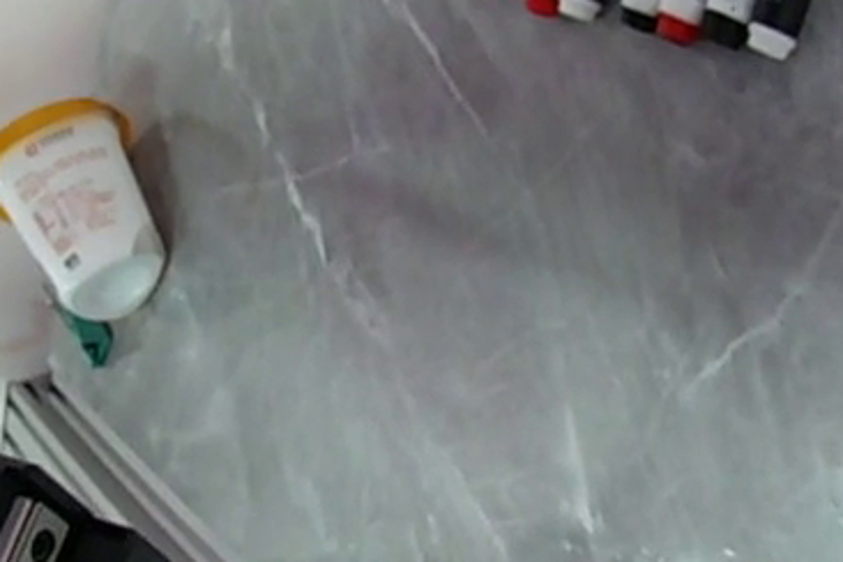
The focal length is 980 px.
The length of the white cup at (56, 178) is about 5.0 in.
